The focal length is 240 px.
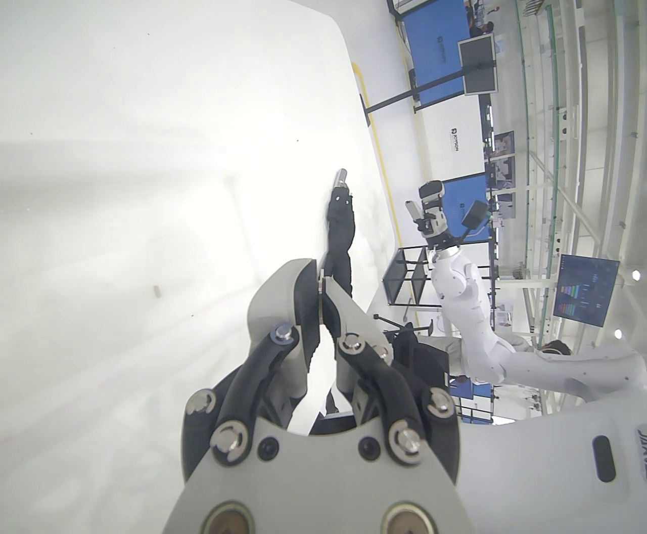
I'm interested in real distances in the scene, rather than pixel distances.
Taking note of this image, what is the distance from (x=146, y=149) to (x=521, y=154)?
5986 mm

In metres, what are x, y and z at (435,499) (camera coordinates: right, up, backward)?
(0.024, -0.046, -0.046)

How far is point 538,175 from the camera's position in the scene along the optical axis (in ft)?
13.773

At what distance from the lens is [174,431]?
0.712 feet

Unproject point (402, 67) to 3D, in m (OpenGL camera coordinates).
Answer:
(1.279, 3.227, -3.545)

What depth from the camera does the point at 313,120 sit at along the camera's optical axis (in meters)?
0.419

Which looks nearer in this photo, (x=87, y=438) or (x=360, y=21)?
(x=87, y=438)

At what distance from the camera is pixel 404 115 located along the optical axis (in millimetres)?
3522

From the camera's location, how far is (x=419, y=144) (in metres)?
3.978

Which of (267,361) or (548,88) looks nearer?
(267,361)

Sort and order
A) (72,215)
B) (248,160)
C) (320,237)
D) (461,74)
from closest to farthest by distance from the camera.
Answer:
(72,215) < (248,160) < (320,237) < (461,74)

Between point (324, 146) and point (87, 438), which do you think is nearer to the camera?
point (87, 438)

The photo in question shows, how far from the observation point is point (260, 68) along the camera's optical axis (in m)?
0.318

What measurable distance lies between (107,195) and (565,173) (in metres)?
6.103

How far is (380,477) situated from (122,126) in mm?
282

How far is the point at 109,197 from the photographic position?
176 mm

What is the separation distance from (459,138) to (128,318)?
474.5cm

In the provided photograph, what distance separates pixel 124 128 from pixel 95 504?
30.2 centimetres

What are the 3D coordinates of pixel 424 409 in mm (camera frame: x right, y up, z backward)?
(32, -40, -71)

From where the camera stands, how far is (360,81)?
2.376 meters

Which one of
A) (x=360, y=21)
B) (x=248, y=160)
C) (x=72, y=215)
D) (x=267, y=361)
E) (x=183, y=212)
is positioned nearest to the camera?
(x=267, y=361)

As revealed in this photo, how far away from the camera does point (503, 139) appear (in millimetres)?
4250

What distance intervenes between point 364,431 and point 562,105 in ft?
20.073
